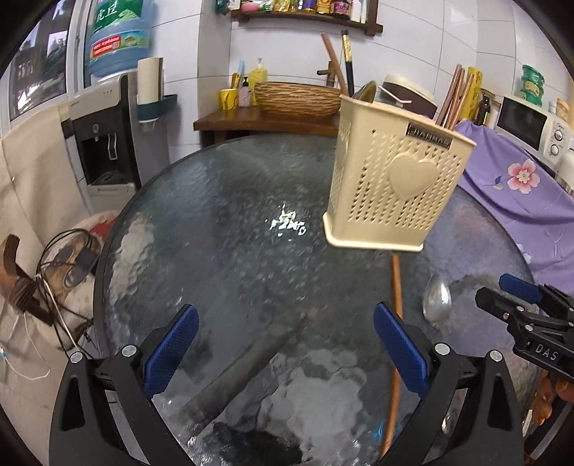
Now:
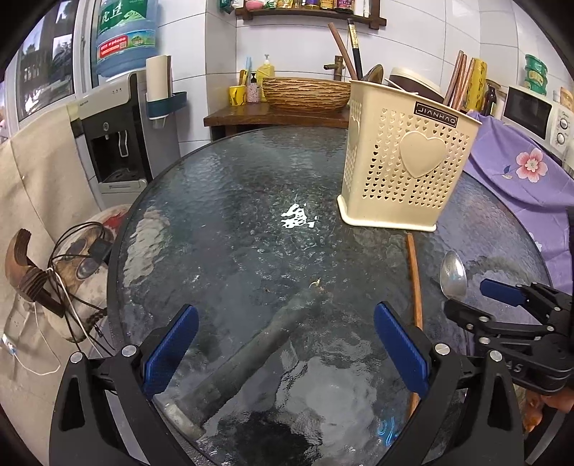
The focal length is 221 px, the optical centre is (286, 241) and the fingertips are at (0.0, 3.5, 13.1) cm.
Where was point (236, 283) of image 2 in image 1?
[224, 297]
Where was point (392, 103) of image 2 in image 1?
[383, 124]
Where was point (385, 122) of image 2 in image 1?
[374, 144]
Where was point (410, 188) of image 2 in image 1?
[398, 209]
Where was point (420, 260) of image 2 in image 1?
[404, 283]
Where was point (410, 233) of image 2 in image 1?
[396, 254]
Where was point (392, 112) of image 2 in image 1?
[382, 133]
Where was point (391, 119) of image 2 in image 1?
[381, 141]
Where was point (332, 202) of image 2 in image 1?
[317, 220]
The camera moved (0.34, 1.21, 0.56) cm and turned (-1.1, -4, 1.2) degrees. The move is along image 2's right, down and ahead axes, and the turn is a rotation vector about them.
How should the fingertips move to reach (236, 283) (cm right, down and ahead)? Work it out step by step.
Same point in image 1: (224, 297)
Lens distortion: too large to triangulate
Depth ≈ 18.6 cm
Right of the camera ≈ -4.3 cm
Down from the camera ≈ 3.7 cm
From the fingertips = (right, down, depth) - fingertips = (-4.3, 3.7, 18.6) - (0.0, 3.5, 13.1) = (-4.3, 0.2, 5.5) cm
Between the fingers? no
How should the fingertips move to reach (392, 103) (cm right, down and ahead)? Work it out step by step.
Same point in image 1: (383, 124)
Lens distortion: too large to triangulate
Depth ≈ 14.6 cm
Right of the camera ≈ 9.1 cm
Down from the camera ≈ -11.9 cm
From the fingertips = (right, down, depth) - fingertips = (9.1, -11.9, 14.6) - (0.0, 3.5, 13.1) = (9.1, -15.4, 1.5) cm
Between the fingers? no
